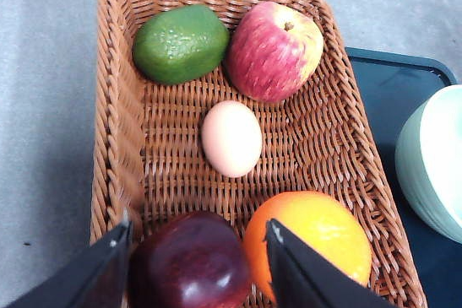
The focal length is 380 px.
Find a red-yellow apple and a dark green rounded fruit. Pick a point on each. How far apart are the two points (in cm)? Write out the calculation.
Red-yellow apple: at (274, 51), depth ≈ 27.8 cm
Dark green rounded fruit: at (181, 43), depth ≈ 27.5 cm
Gap in the image plane ≈ 6.8 cm
Depth gap = 27.8 - 27.5 = 0.3 cm
Total distance = sqrt(gap in the image plane^2 + depth gap^2) = sqrt(6.8^2 + 0.3^2) = 6.8 cm
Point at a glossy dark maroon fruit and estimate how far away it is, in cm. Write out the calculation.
Location: (188, 270)
Edge pixels: (129, 292), (244, 254)
Apparent size = sqrt((244 - 129)^2 + (292 - 254)^2) = 121 px
Actual size ≈ 6.6 cm
Depth = focal length * actual size / apparent size = 380 * 6.6 / 121 = 20.7 cm
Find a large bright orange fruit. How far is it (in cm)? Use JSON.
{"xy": [311, 213], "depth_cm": 23.3}
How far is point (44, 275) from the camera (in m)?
0.240
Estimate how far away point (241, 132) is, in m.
0.271
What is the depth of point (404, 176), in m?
0.313
